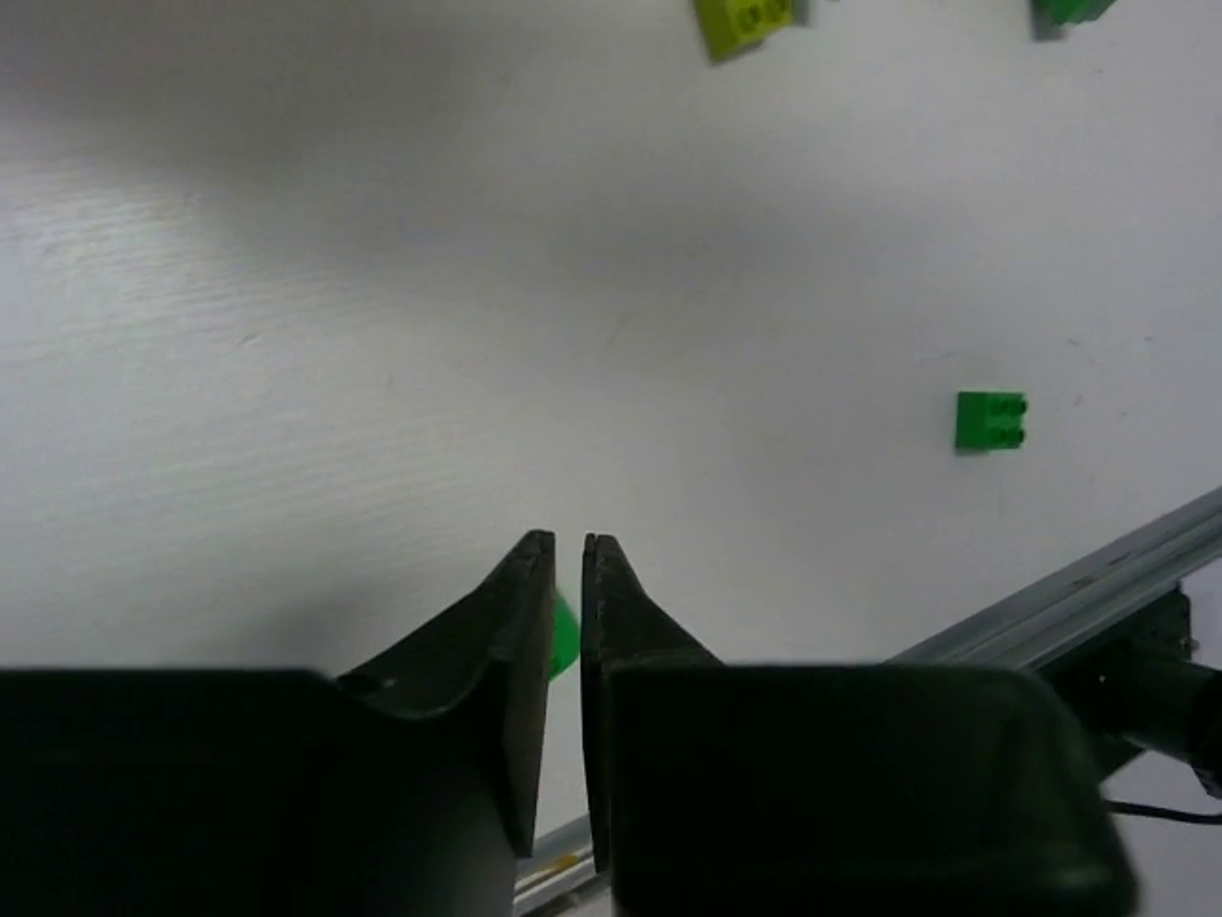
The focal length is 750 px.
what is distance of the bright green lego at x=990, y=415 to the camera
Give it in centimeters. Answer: 40.3 centimetres
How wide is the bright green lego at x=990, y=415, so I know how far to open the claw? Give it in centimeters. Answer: 3.6 centimetres
